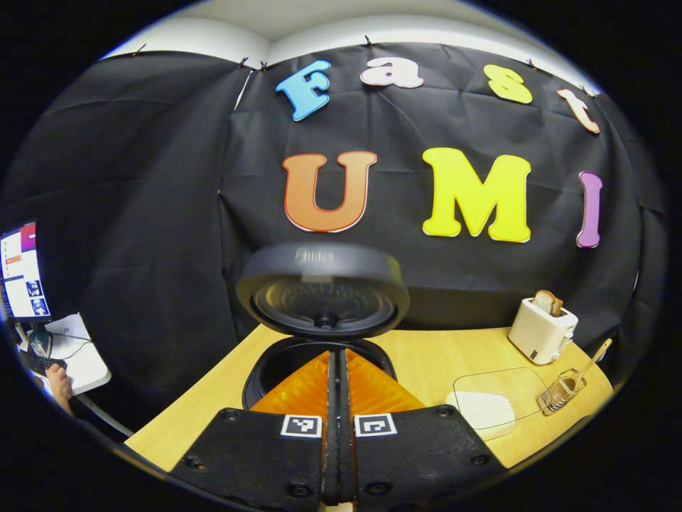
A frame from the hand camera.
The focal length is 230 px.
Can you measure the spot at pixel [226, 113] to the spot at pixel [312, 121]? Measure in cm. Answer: 39.6 cm
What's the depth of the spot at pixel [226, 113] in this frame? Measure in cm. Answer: 65.6 cm
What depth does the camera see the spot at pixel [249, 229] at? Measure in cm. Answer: 72.1 cm
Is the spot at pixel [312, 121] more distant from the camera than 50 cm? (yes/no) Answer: yes
